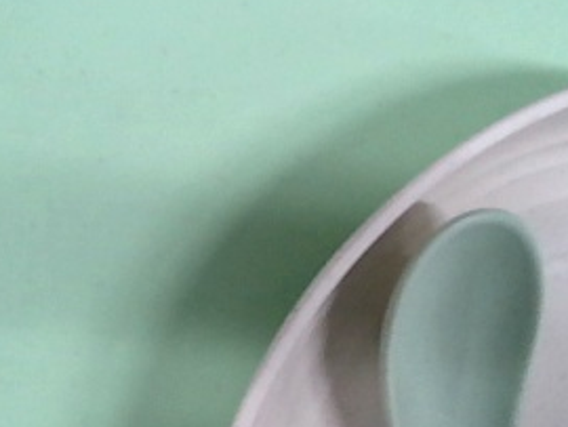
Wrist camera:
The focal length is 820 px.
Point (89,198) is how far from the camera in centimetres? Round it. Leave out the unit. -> 15
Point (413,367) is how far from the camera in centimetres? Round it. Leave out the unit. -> 16
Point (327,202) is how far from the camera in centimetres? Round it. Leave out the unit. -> 17
